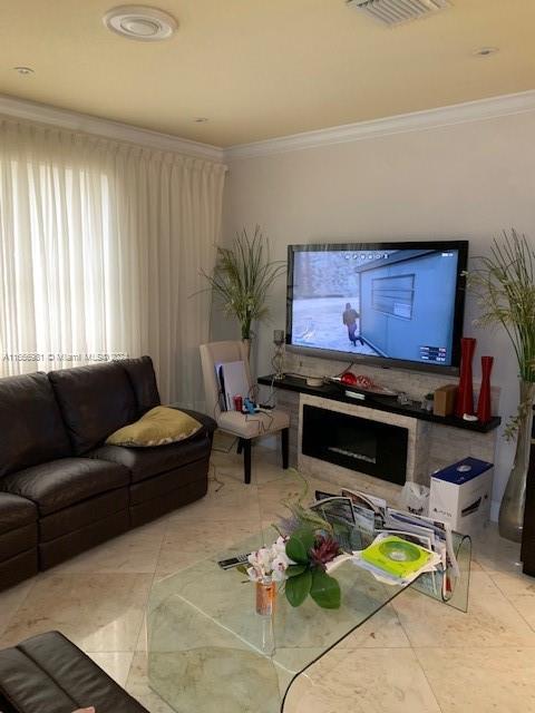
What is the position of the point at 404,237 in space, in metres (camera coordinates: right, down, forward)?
(0.94, -0.82, 3.81)

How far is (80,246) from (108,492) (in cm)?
183

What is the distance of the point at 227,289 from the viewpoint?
4664 millimetres

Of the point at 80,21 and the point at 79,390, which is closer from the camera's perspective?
the point at 80,21

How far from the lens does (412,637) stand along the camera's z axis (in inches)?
95.3

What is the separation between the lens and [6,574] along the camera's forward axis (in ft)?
8.54

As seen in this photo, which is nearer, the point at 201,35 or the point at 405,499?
the point at 201,35

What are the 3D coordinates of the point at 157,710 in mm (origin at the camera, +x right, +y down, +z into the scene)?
(-401, 1291, 2010)

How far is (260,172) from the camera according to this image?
15.3 feet

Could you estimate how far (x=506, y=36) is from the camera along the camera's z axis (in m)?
2.39

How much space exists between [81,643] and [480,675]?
164 centimetres

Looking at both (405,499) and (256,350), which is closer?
(405,499)

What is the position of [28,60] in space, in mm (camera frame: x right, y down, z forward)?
(-1205, -1491, 2775)

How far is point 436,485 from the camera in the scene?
3.19m

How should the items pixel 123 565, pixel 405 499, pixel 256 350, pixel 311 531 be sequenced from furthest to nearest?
1. pixel 256 350
2. pixel 405 499
3. pixel 123 565
4. pixel 311 531

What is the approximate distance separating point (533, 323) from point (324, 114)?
1.90m

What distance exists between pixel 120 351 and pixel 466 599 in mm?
2954

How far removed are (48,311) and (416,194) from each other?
8.64 feet

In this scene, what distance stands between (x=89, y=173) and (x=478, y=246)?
271 cm

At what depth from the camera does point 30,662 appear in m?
1.55

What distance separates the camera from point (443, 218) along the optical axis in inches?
142

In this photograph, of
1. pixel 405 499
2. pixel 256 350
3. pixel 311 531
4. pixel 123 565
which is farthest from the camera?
pixel 256 350

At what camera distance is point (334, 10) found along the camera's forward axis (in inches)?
85.8
